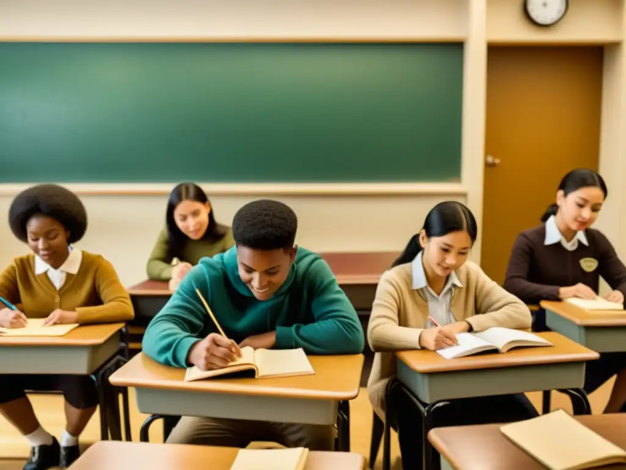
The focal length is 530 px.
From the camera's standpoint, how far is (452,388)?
1.51 meters

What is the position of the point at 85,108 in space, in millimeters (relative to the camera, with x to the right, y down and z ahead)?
(-1594, -891, 3750)

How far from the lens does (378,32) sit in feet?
12.1

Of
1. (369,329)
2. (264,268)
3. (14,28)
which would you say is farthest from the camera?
(14,28)

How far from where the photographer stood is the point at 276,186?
3818 mm

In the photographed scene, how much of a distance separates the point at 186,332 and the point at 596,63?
381 centimetres

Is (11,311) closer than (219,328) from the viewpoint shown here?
No

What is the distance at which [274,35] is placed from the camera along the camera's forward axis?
3.67 metres

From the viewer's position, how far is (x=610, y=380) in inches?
122

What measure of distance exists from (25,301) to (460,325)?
165 centimetres

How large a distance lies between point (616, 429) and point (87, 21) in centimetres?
382

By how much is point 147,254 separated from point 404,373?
2648 millimetres

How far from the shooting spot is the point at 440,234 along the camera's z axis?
182cm

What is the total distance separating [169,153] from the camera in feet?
12.4

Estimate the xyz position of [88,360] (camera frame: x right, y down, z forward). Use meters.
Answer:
(-0.74, 0.41, 1.75)

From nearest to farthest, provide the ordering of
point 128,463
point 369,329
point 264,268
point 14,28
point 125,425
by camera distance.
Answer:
point 128,463
point 264,268
point 369,329
point 125,425
point 14,28

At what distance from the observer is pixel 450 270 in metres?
1.87

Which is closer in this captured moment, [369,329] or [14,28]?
[369,329]

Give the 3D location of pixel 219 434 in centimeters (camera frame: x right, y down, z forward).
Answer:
(-27, 58, 156)

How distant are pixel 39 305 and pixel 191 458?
4.33ft

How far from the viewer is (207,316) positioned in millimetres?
1638

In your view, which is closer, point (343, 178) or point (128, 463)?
point (128, 463)

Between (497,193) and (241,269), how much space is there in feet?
10.1
